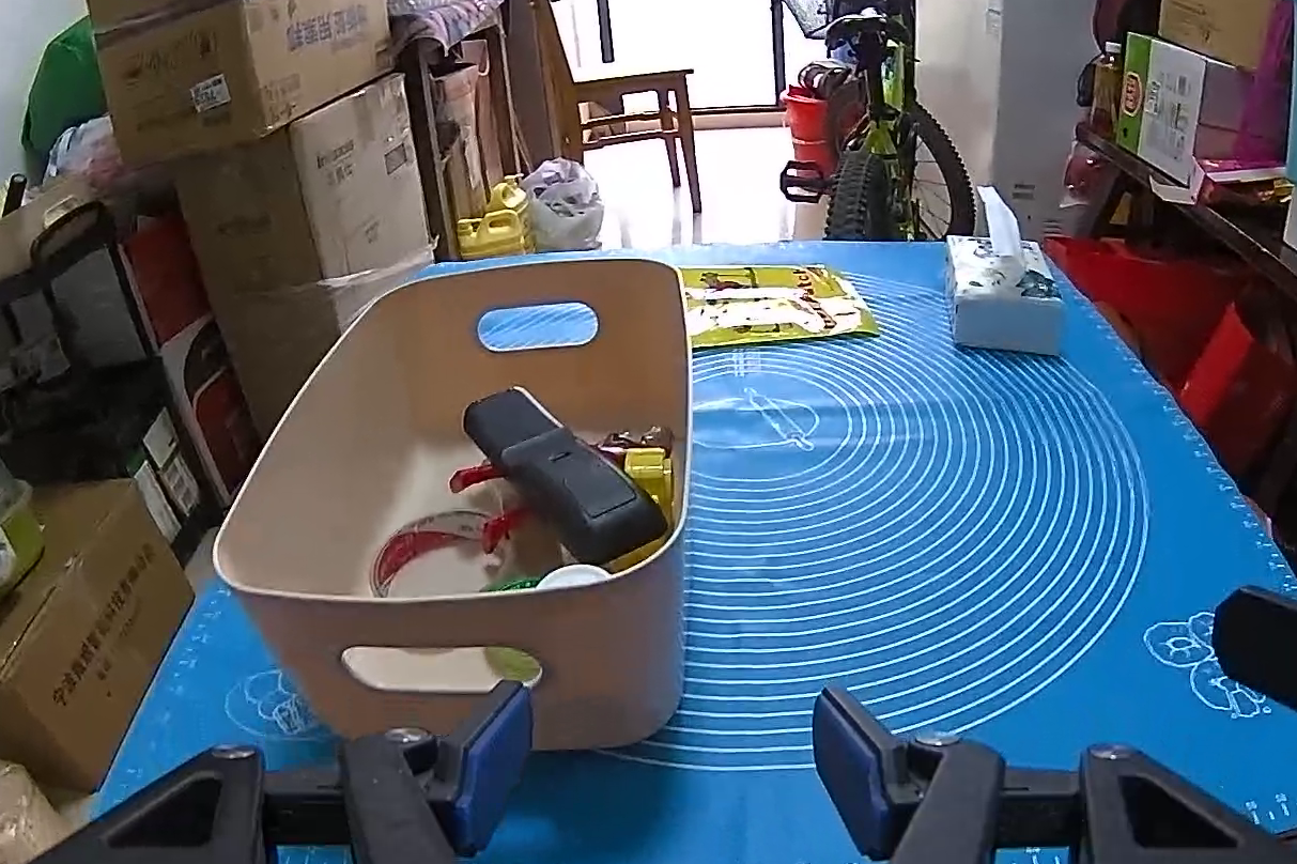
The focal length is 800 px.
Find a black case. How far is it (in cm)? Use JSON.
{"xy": [564, 479], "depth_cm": 39.8}
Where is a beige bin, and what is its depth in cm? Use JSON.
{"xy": [462, 602], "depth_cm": 26.6}
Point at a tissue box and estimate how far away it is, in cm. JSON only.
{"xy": [1007, 297], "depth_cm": 58.3}
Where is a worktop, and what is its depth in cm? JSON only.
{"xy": [943, 538], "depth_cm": 44.7}
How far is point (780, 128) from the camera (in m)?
3.12
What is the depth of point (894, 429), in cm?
53.5
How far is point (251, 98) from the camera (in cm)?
84.0
